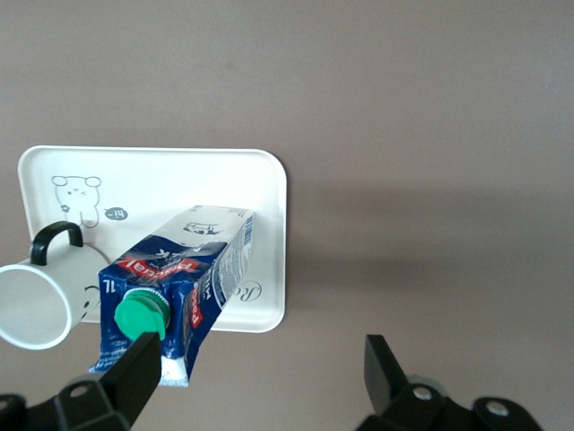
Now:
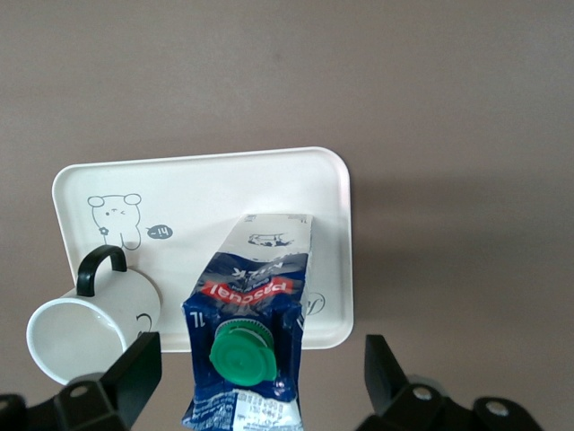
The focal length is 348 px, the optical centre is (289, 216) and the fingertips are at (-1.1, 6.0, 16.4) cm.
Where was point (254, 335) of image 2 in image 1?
[151, 302]
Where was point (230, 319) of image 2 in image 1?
[135, 288]
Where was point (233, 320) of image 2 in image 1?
[137, 288]
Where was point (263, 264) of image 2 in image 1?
[187, 248]
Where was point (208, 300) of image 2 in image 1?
[121, 271]
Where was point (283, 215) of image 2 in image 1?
[226, 209]
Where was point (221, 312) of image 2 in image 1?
[128, 282]
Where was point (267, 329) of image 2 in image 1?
[164, 299]
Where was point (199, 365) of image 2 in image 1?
[106, 323]
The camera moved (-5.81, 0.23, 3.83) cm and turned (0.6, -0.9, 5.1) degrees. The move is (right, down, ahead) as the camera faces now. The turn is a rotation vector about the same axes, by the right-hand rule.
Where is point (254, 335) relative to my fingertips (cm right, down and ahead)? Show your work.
Same point in image 1: (151, 302)
Lens distortion: small
Without the rotation = (151, 302) rotated by (-0.6, 0.9, -5.1) degrees = (165, 317)
Disparity in x = 165 - 254 = -89 px
Pixels from centre = 165 - 289 = -124 px
Depth = (focal length * move right - pixels from centre * move ahead) / disparity = (348 * (-5.81) - (-124) * 3.83) / (-89) = (-2021.88 - (-474.92)) / (-89) = -1546.96 / (-89) = 17.4 cm
Right of the camera = (x - centre x) * depth / focal length = (254 - 289) * 17.4 / 348 = -1.8 cm
Down from the camera = (y - centre y) * depth / focal length = (335 - 216) * 17.4 / 348 = 6.0 cm
Offset = (right, down, depth) - fingertips = (-1.8, 6.0, 17.4) - (-1.1, 6.0, 16.4) = (-0.7, 0.0, 1.0) cm
Is that point where the fingertips would close? maybe
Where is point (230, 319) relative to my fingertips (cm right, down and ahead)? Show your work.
Same point in image 1: (135, 288)
Lens distortion: small
Without the rotation = (135, 288) rotated by (-0.6, 0.9, -5.1) degrees = (148, 304)
Disparity in x = 148 - 230 = -82 px
Pixels from centre = 148 - 289 = -141 px
Depth = (focal length * move right - pixels from centre * move ahead) / disparity = (348 * (-5.81) - (-141) * 3.83) / (-82) = (-2021.88 - (-540.03)) / (-82) = -1481.85 / (-82) = 18.1 cm
Right of the camera = (x - centre x) * depth / focal length = (230 - 289) * 18.1 / 348 = -3.1 cm
Down from the camera = (y - centre y) * depth / focal length = (319 - 216) * 18.1 / 348 = 5.4 cm
Offset = (right, down, depth) - fingertips = (-3.1, 5.4, 18.1) - (-1.1, 6.0, 16.4) = (-2.0, -0.6, 1.7) cm
Is that point where the fingertips would close? no
